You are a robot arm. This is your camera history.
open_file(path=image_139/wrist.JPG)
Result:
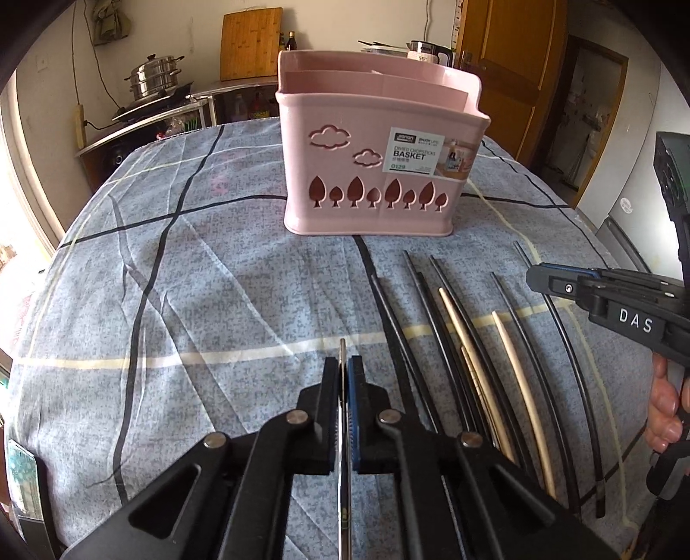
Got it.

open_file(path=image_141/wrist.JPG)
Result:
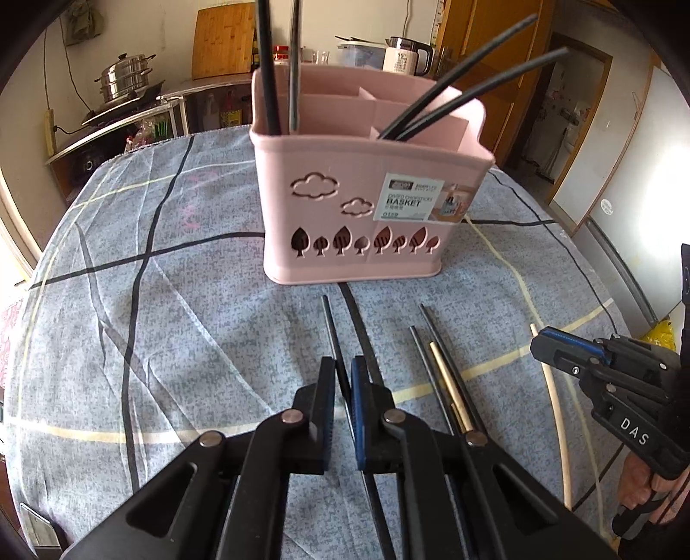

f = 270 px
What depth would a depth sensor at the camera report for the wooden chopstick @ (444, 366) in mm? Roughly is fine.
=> That's 162mm.
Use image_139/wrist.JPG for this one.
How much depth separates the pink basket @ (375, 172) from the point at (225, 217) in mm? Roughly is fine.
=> The point at (225, 217) is farther by 40mm.
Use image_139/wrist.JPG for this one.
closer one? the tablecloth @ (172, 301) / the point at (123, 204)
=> The tablecloth @ (172, 301) sits closer.
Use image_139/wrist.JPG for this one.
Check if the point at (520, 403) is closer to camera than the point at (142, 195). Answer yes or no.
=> Yes
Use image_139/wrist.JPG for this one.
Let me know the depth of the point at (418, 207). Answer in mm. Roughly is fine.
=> That's 198mm.
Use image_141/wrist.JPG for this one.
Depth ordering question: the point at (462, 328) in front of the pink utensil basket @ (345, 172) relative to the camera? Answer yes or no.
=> No
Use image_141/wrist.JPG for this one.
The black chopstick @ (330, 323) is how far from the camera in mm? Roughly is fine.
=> 174mm or so.
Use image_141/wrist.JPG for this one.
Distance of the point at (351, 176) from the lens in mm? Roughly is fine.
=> It's about 133mm away.
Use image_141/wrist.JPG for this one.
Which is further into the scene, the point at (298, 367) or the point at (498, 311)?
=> The point at (498, 311) is farther.
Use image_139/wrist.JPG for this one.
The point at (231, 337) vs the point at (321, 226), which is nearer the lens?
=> That would be the point at (231, 337).
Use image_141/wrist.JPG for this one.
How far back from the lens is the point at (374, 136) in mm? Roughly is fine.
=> The camera is 148mm from the point at (374, 136).
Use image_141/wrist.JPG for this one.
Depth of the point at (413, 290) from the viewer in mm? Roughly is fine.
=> 200mm.
